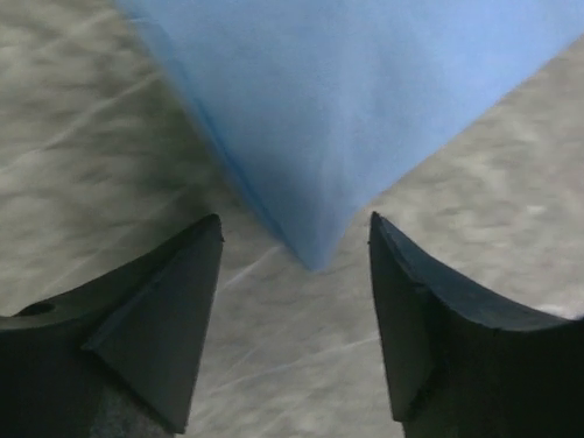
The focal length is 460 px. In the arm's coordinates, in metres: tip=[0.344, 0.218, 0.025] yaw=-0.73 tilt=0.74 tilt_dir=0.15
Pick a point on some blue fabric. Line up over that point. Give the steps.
Blue fabric: pixel (333, 32)
Going straight down, the gripper lands at: (272, 211)
Error right in the image ≈ 0.020 m
Error up in the image ≈ 0.060 m
Image right, in the arm's axes = (cos(yaw), sin(yaw)) = (cos(-0.73), sin(-0.73)) = (0.745, -0.667)
Image up, in the arm's axes = (-sin(yaw), cos(yaw)) = (0.667, 0.745)
Move = error right × image right + error up × image up = 0.020 × (0.745, -0.667) + 0.060 × (0.667, 0.745) = (0.055, 0.031) m
Target = tip + move = (0.344, 0.218) + (0.055, 0.031) = (0.399, 0.249) m
Length of the move = √(0.055² + 0.031²) = 0.063 m
Lined up before moving (within 0.02 m)? 0.063 ≥ 0.02, so no
